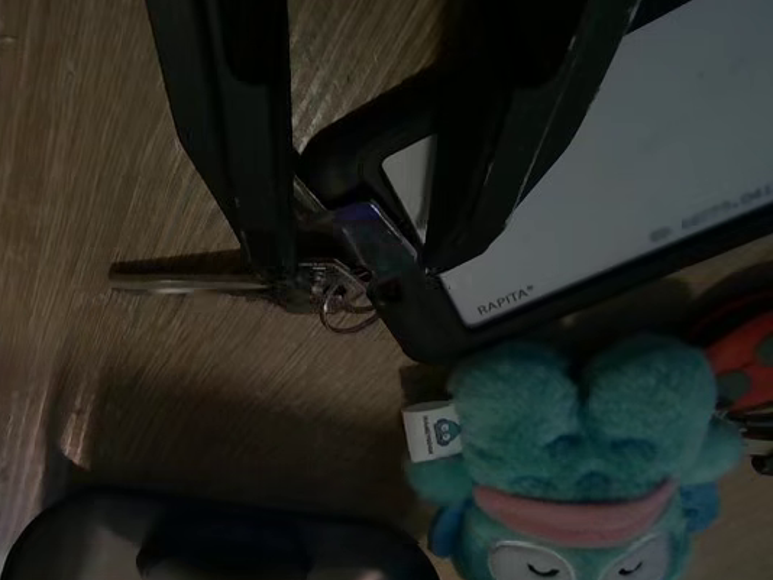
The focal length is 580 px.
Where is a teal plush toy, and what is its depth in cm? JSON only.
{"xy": [575, 495], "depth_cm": 14.9}
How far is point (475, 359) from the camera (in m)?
0.148
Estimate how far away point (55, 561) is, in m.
0.188
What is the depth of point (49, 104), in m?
0.107
